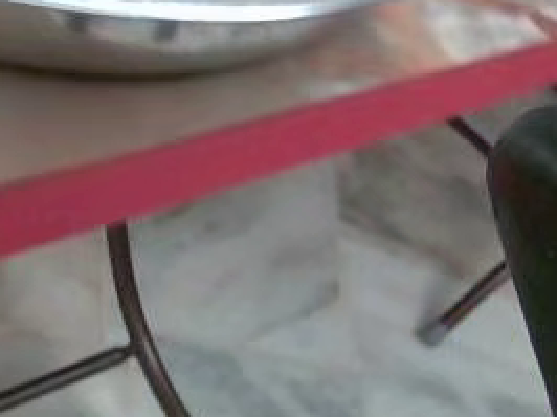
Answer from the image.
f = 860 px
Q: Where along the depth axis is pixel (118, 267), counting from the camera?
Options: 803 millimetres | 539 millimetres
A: 803 millimetres
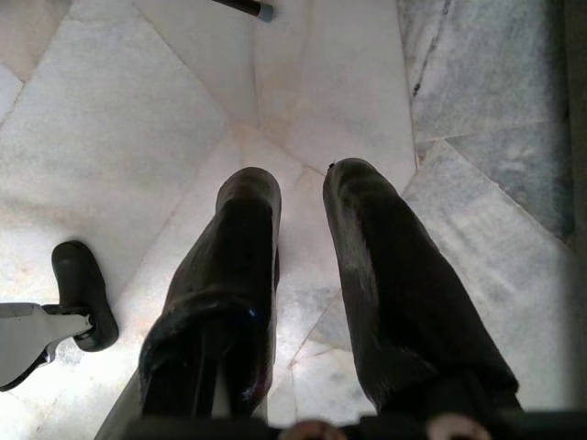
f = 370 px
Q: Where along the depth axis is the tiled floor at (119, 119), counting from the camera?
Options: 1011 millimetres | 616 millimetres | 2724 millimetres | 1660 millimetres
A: 616 millimetres
